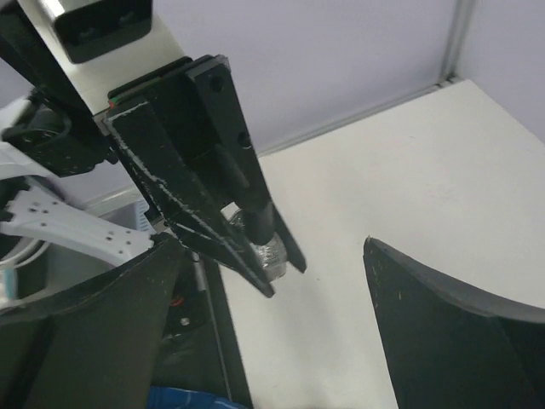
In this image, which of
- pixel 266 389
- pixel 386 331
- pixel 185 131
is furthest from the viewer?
pixel 266 389

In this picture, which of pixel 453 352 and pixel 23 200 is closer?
pixel 453 352

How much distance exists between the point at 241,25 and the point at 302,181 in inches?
13.06

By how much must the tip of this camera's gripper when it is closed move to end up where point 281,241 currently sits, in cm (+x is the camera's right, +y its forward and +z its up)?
(0.6, 3.8, -0.1)

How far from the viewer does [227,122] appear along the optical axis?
0.178 meters

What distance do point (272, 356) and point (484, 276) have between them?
38.0 centimetres

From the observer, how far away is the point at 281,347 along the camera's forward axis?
1.852 ft

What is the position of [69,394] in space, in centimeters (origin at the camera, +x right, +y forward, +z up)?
(-4.6, 7.3, -4.2)

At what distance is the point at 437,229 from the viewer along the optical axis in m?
0.613

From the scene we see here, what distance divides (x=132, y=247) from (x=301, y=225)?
12.83 inches

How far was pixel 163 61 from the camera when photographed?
0.171 metres

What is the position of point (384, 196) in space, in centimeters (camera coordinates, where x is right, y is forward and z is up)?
(22.5, 67.5, 2.5)

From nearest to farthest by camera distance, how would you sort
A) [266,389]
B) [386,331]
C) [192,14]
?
[386,331] → [266,389] → [192,14]

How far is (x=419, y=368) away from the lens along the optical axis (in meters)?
0.096

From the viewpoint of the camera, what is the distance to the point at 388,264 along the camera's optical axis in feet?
0.394

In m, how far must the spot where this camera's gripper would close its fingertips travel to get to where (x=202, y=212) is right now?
0.047

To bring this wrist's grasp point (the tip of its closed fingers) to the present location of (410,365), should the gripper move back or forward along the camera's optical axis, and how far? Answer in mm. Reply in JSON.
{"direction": "back", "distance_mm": 47}

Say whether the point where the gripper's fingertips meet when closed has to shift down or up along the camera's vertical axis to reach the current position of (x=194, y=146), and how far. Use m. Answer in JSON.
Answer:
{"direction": "up", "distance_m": 0.053}

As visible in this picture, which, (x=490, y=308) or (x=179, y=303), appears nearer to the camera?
(x=490, y=308)

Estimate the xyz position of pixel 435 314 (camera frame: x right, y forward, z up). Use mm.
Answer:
(42, 86, -28)

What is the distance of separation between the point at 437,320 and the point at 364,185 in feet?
2.087

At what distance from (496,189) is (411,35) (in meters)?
0.386

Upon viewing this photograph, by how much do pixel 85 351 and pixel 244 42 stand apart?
0.669 meters

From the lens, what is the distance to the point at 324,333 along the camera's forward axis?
56.1 centimetres

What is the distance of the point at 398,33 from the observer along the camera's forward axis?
2.375 ft

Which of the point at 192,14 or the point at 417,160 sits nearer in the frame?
the point at 192,14

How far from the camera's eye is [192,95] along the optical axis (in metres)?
0.175
